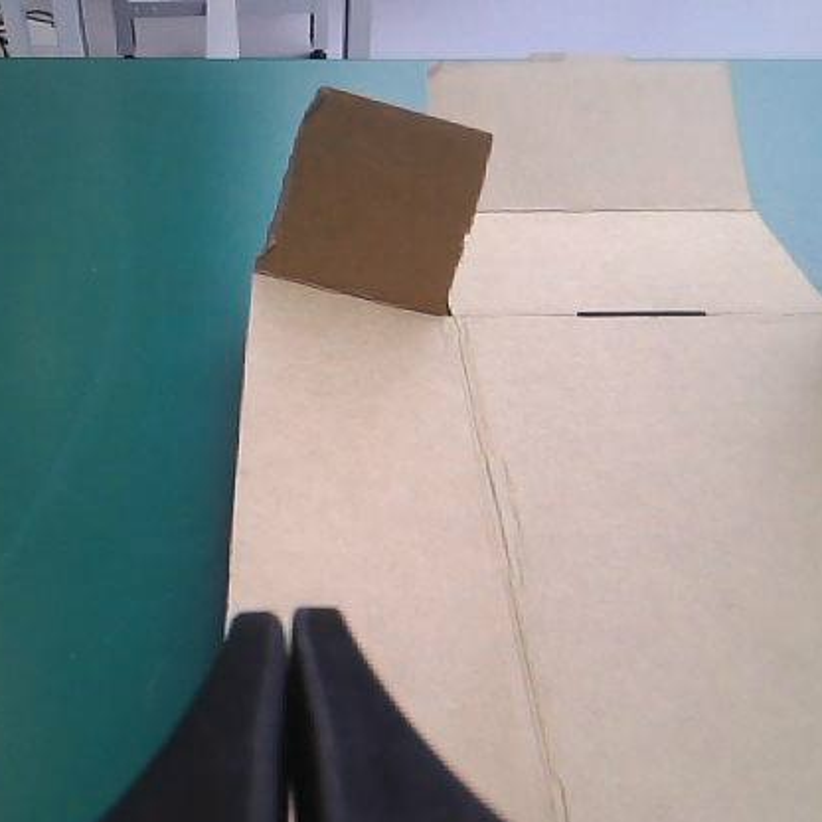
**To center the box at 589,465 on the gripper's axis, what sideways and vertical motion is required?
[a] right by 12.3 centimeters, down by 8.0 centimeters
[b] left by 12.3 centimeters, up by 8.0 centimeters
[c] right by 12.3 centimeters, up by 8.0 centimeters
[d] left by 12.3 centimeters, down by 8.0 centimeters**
[a]

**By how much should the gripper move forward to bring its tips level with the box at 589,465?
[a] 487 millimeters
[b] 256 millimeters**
[b]

